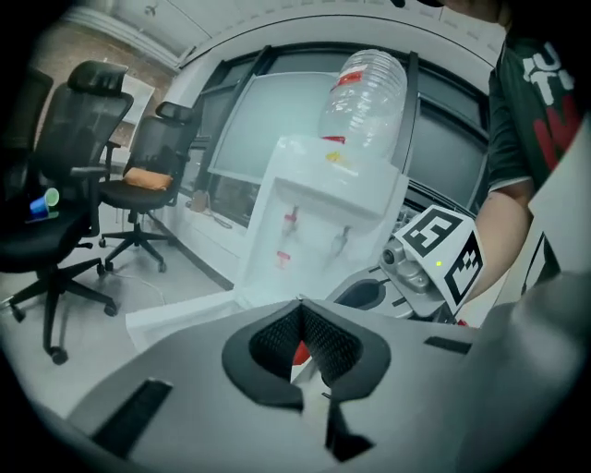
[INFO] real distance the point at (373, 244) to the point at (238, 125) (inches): 67
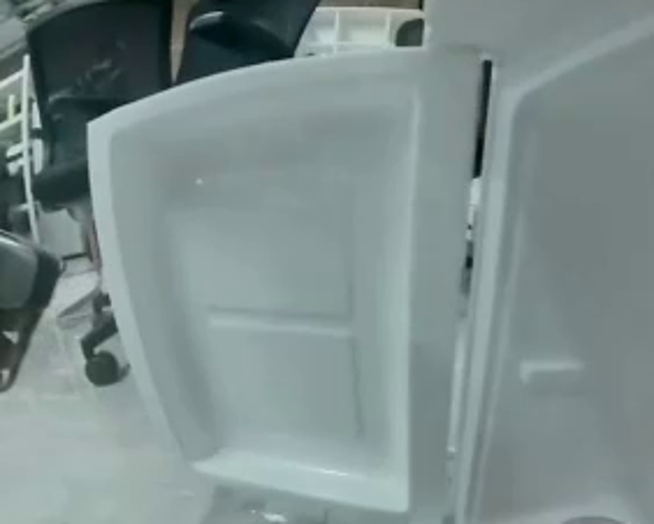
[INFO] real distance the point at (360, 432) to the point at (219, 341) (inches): 6
